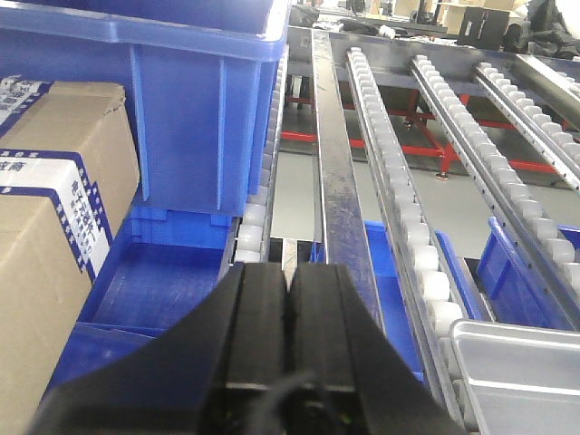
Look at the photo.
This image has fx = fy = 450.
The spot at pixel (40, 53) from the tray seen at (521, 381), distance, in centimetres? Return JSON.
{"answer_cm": 41.0}
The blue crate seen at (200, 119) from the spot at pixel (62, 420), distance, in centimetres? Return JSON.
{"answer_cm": 31.1}
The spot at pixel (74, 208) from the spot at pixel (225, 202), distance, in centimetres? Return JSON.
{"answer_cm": 15.4}
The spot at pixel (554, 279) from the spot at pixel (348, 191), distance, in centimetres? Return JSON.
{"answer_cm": 21.7}
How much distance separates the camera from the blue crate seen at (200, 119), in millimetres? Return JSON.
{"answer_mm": 351}
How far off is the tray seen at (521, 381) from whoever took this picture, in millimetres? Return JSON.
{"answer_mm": 311}
